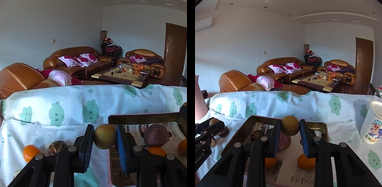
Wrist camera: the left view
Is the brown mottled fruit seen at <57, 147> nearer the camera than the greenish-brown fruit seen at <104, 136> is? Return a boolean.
false
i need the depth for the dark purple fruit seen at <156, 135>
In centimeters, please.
16.0 centimeters
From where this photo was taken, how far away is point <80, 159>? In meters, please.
0.068 meters
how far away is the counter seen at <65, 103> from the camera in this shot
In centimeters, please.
27.8 centimeters
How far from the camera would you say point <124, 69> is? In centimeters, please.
201.3 centimeters
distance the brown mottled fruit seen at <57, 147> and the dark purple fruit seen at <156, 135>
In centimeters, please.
17.7 centimeters
